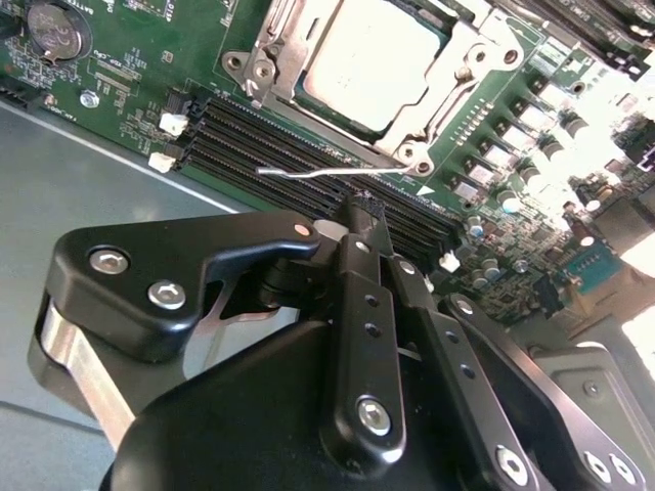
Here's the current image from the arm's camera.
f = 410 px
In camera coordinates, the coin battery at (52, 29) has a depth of 16 centimeters.
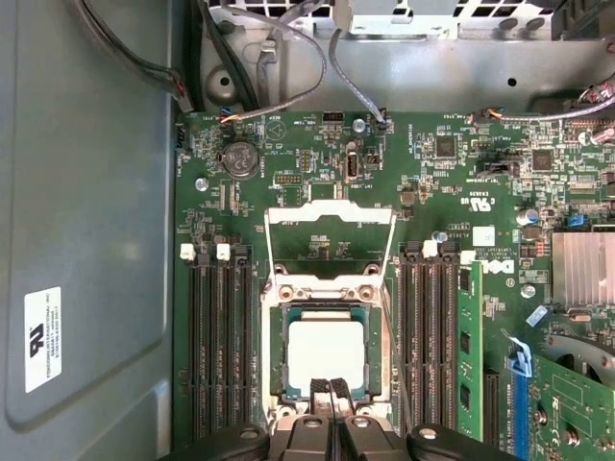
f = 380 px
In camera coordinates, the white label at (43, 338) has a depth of 12 centimeters.
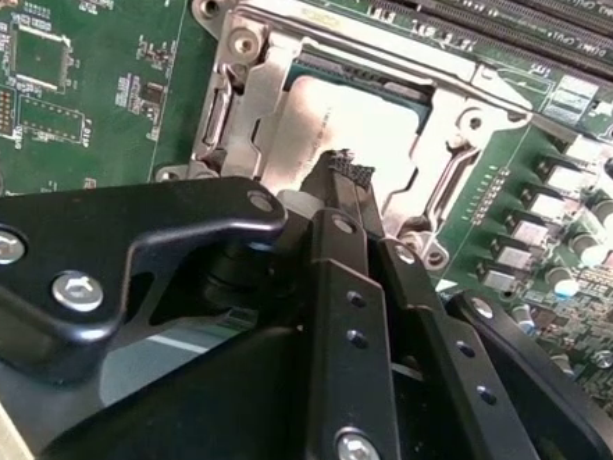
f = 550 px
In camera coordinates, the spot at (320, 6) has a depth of 15 centimeters.
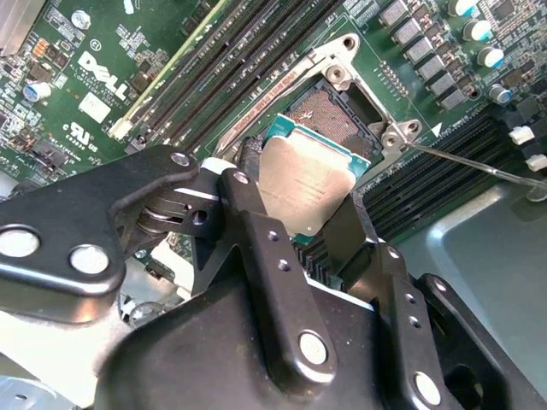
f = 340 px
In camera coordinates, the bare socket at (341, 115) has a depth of 17 centimeters.
